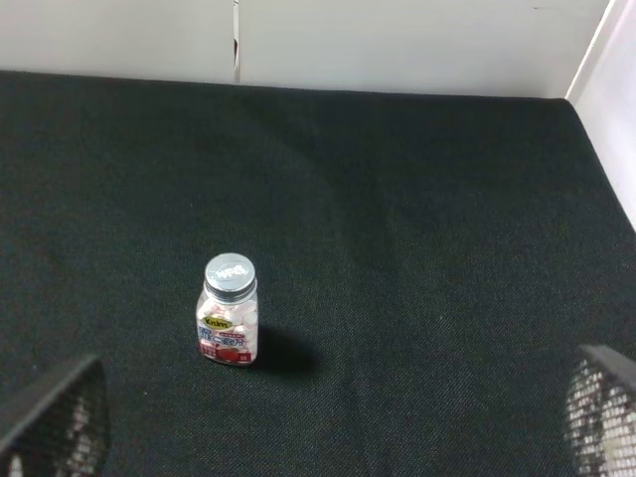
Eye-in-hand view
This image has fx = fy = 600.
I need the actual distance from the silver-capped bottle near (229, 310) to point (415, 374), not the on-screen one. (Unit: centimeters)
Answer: 14.6
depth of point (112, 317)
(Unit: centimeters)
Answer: 43.9
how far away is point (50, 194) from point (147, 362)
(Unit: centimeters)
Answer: 18.8
